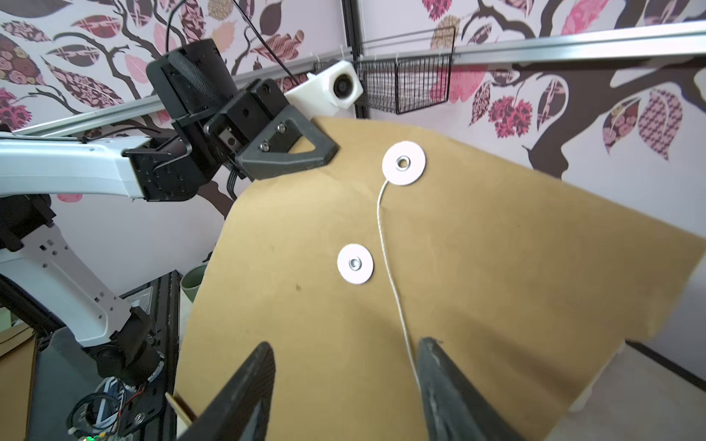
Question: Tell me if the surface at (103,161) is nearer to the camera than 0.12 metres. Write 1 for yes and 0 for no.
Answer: 0

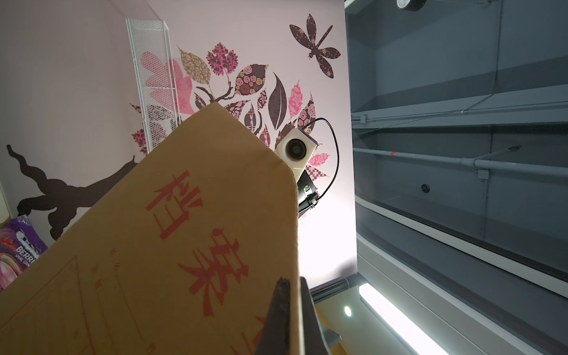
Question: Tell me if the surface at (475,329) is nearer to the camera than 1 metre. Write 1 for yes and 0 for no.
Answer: 0

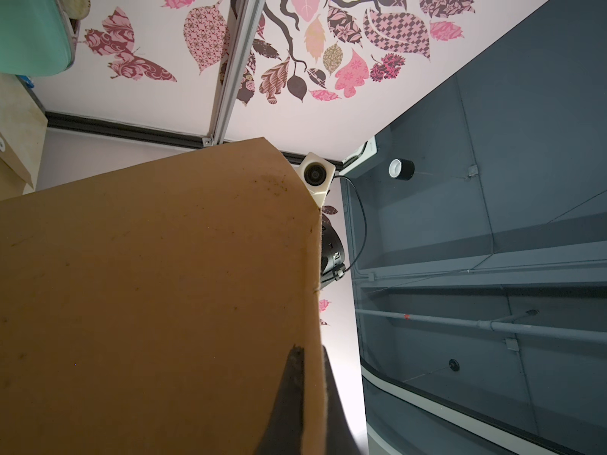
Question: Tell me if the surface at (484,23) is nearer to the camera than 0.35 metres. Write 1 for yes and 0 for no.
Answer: 0

